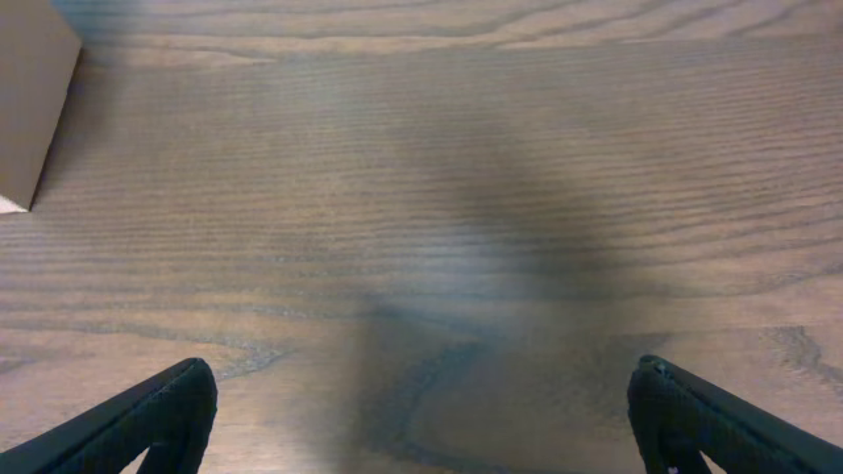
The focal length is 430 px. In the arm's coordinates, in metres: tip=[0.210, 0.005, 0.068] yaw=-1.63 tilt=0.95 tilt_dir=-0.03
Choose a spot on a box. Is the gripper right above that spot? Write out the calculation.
Box: at (40, 41)
Going straight down, the gripper lands at: (426, 428)
Error right in the image: about -0.222 m
Error up in the image: about 0.199 m
Image right, in the arm's axes = (cos(yaw), sin(yaw)) = (cos(-1.63), sin(-1.63)) = (-0.059, -0.998)
Image up, in the arm's axes = (-sin(yaw), cos(yaw)) = (0.998, -0.059)
Move = error right * image right + error up * image up = -0.222 * (-0.059, -0.998) + 0.199 * (0.998, -0.059) = (0.212, 0.210) m
Target = tip + move = (0.210, 0.005) + (0.212, 0.210) = (0.422, 0.215) m
Length of the move = sqrt(0.212^2 + 0.210^2) = 0.298 m
Lined up (within 0.02 m)? 0.298 >= 0.02, so no
